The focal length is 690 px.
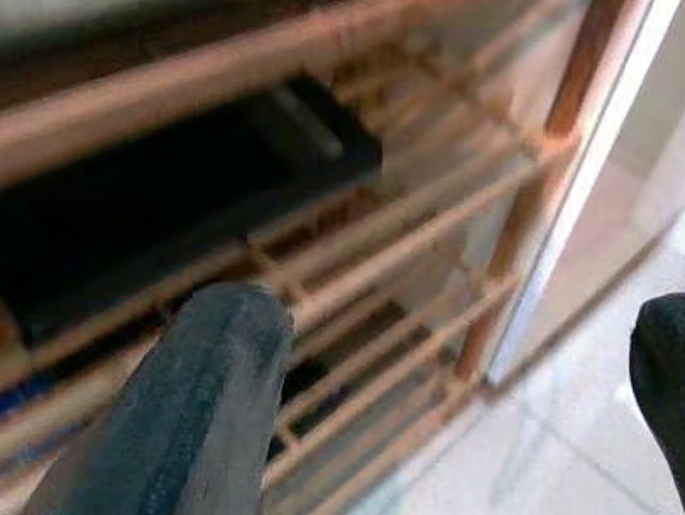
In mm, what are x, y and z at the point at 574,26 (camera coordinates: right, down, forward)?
(181, -181, 514)

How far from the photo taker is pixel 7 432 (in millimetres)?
344

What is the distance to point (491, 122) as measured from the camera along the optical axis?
56.2 centimetres

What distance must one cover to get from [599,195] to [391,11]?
1.412 feet

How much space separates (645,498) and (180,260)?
0.712m

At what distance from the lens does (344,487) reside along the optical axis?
2.539ft

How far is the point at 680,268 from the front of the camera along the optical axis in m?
1.092

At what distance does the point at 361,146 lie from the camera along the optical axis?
0.481 metres

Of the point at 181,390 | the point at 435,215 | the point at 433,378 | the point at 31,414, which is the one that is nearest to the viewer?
the point at 181,390

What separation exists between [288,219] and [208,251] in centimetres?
6.0

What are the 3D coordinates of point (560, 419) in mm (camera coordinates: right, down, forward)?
(295, 218, 893)

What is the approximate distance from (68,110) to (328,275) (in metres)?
0.266

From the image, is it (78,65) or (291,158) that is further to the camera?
(291,158)

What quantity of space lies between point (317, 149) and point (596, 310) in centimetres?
69.8

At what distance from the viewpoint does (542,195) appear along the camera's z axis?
24.29 inches

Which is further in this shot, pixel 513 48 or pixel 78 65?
pixel 513 48

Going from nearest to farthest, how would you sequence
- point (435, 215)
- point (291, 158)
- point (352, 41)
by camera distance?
point (352, 41)
point (291, 158)
point (435, 215)

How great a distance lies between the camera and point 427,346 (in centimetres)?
66.4

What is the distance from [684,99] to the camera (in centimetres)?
65.6

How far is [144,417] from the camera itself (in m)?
0.066

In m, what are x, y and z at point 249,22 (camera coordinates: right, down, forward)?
(-0.035, -0.091, 0.267)

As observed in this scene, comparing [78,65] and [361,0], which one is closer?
[78,65]

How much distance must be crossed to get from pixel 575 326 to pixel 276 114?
0.684 metres
